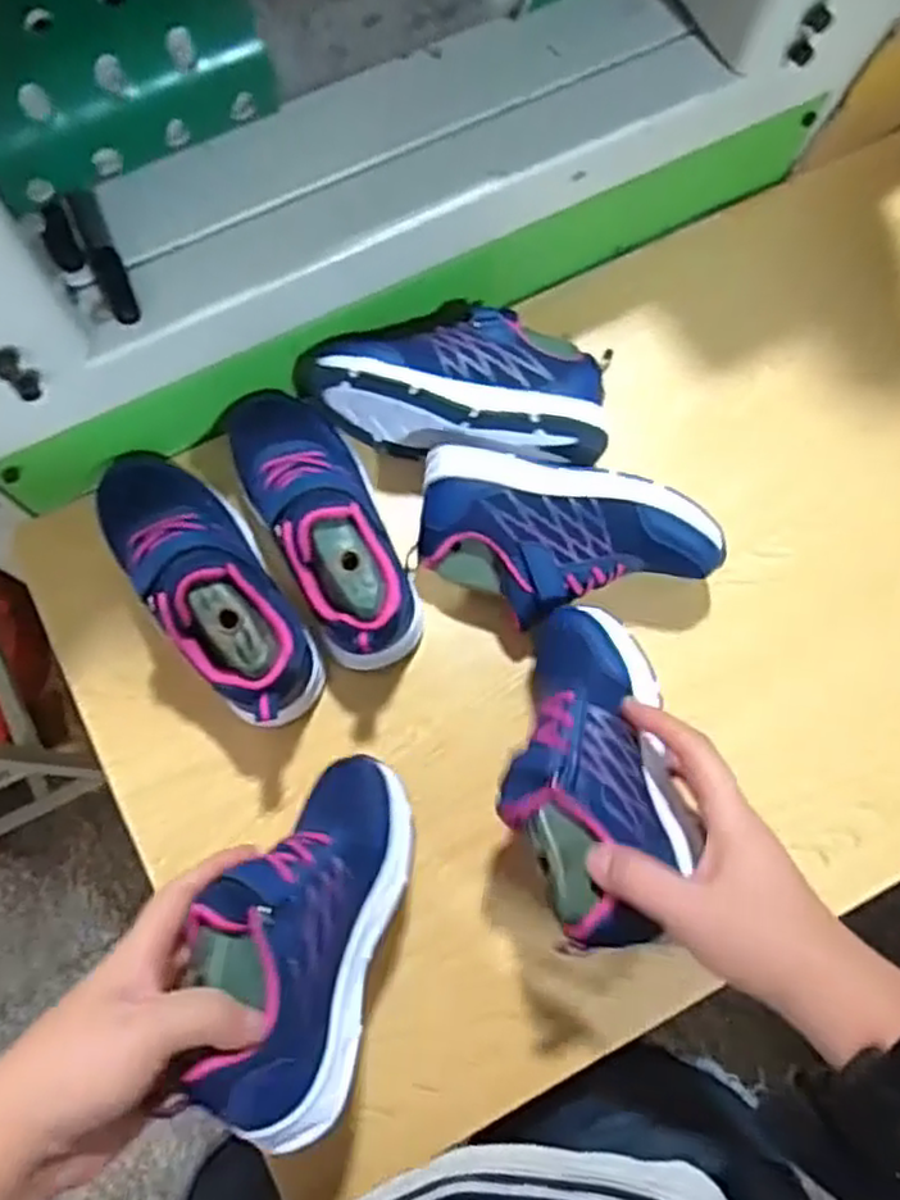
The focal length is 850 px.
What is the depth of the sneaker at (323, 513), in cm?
53.5
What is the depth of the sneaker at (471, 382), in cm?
57.6
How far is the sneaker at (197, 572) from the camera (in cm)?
53.6
